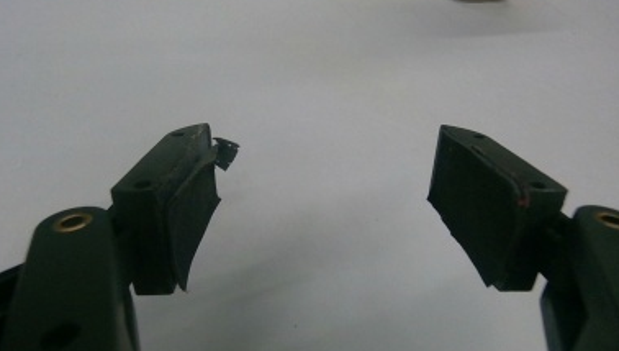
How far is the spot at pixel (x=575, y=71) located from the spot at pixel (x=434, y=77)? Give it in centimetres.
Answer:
The distance is about 13.8 centimetres.
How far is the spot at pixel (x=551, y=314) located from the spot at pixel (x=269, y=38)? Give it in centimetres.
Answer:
The distance is about 19.3 centimetres.
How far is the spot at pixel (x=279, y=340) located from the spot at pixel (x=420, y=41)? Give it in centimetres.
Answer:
The distance is about 22.1 centimetres.
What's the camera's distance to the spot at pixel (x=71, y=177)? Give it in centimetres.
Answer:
Close to 12.6 centimetres.
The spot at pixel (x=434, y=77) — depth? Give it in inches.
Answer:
The spot at pixel (x=434, y=77) sits about 8.9 inches away.
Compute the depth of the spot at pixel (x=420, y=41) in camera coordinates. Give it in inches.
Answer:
It's about 9.9 inches away.
